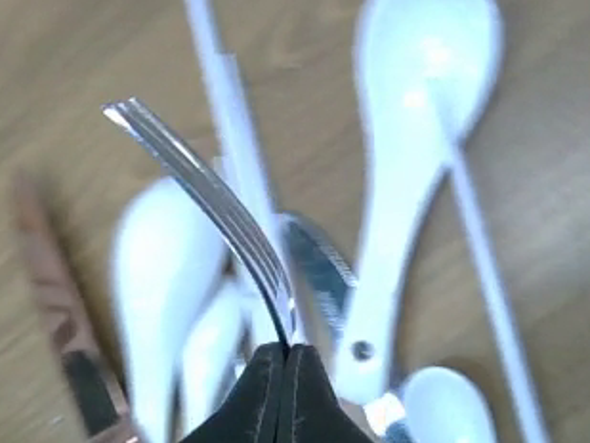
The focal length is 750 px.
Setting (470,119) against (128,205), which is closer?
(470,119)

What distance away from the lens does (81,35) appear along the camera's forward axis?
0.29m

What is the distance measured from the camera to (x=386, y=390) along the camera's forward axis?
0.776 ft

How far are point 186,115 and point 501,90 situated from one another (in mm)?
111

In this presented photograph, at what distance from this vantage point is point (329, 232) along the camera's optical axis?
254 millimetres

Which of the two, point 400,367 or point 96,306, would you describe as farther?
point 96,306

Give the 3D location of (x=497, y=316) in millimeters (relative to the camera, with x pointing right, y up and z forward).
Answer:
(64, -30, 233)

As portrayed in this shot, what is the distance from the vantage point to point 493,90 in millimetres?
240

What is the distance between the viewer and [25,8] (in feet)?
1.00

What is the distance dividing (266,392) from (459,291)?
0.452ft

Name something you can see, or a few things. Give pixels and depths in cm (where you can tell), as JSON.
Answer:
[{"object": "thin silver fork", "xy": [201, 191]}, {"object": "pale chopstick", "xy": [220, 88], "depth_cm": 27.2}]

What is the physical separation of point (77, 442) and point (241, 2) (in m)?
0.17

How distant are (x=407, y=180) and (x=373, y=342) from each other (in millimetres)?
52

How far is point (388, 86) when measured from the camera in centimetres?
23.6

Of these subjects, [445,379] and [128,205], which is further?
[128,205]

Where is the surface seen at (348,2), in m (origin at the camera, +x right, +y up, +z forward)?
(0.018, 0.074, 0.259)

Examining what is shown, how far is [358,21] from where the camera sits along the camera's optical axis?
25.7cm

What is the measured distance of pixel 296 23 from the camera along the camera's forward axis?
0.27 meters
